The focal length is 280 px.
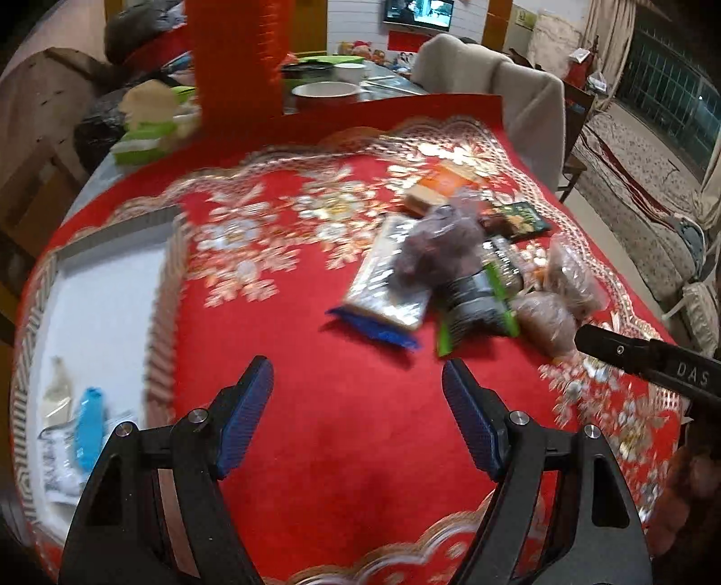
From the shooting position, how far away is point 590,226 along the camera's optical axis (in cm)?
153.2

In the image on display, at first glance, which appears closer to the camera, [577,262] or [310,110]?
[577,262]

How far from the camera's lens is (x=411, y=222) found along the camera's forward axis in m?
0.238

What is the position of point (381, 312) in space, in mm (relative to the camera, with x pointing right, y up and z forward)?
(16, -12, 189)

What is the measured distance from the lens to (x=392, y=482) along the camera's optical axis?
0.477 ft

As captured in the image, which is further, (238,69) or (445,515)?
(238,69)

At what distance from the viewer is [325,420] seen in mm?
166

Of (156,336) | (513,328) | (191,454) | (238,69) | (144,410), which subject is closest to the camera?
(191,454)

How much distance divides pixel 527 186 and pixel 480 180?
117mm

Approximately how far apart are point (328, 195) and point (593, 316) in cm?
32.1

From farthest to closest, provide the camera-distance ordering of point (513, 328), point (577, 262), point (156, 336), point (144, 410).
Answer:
point (577, 262) → point (513, 328) → point (156, 336) → point (144, 410)

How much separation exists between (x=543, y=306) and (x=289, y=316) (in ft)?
0.665

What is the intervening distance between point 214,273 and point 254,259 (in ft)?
0.128

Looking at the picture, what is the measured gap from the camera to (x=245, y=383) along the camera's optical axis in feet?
0.294

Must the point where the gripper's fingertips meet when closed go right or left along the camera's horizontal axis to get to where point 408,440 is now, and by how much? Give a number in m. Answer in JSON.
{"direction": "right", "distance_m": 0.032}

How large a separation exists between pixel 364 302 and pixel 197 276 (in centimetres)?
15.4

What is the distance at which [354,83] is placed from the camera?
31.4 cm

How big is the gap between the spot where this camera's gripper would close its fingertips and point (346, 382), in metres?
0.057

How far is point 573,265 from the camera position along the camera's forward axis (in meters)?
0.206

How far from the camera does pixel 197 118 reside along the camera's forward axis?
301mm

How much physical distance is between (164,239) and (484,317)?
303 mm

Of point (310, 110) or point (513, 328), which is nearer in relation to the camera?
point (513, 328)

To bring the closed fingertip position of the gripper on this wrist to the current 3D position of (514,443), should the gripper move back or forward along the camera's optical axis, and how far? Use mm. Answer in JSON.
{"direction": "back", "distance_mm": 69}

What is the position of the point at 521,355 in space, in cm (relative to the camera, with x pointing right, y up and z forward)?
(13.3, -5.0, 19.6)

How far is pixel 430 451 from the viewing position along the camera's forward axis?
157mm

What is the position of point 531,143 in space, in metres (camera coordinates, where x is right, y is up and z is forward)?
(0.314, 0.275, 0.377)

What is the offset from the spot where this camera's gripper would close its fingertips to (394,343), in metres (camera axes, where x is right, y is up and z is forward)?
(0.027, -0.001, 0.068)
